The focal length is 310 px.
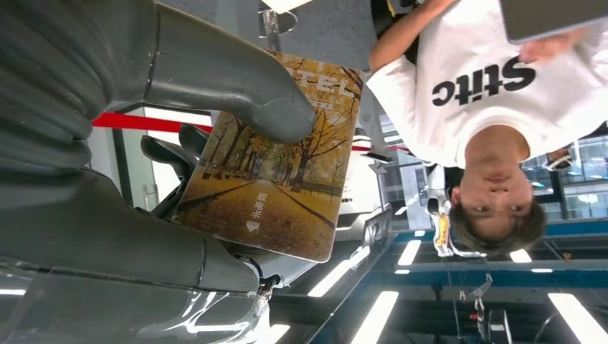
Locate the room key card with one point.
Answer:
(276,154)

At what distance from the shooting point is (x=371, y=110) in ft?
11.58

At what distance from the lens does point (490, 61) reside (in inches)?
28.80

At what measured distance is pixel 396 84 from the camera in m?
0.89

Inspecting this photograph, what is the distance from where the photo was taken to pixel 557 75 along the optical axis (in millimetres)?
667

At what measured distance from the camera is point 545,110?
0.69 m

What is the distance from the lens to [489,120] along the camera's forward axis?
732 mm

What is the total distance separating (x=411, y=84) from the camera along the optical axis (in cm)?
88.5

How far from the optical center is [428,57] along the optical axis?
82.8 centimetres
